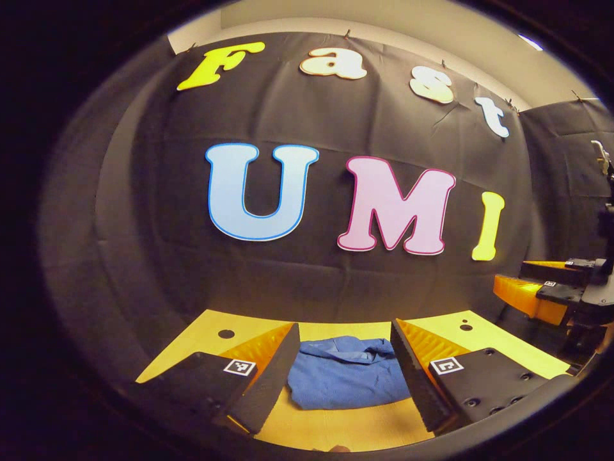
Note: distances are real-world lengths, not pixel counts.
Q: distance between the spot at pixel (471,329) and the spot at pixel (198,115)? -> roughly 123.4 centimeters
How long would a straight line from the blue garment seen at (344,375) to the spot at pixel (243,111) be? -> My estimate is 84.9 centimeters.
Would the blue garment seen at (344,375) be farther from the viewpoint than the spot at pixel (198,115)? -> no
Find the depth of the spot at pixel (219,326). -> Estimated at 57.9 centimeters.
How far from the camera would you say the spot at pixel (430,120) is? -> I'd say 47.1 centimeters.
